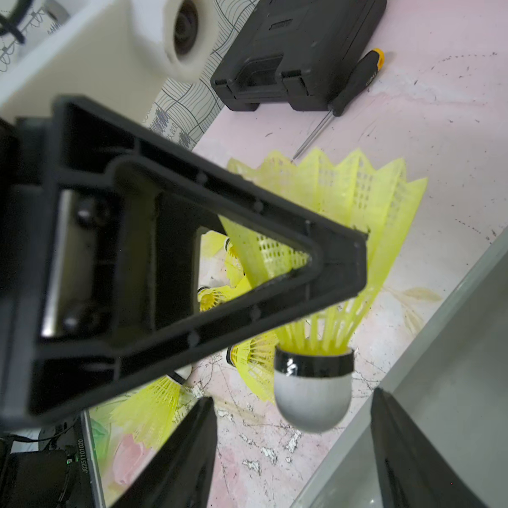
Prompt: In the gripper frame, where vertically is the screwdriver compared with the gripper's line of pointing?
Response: 11.2 cm up

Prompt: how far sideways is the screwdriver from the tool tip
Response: 8.6 cm to the right

